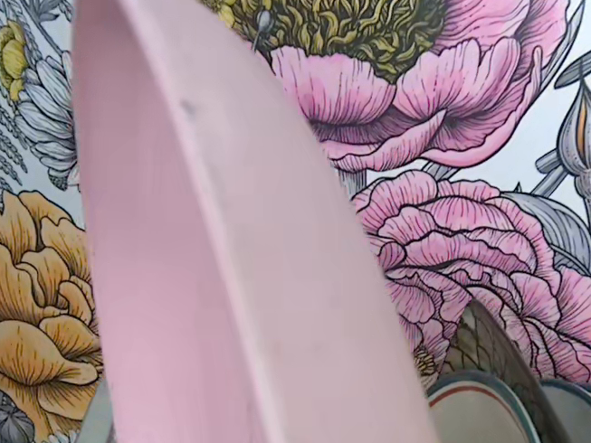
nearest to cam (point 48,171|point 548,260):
point 548,260
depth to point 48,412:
71 cm
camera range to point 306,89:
50 cm
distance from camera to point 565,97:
42 cm
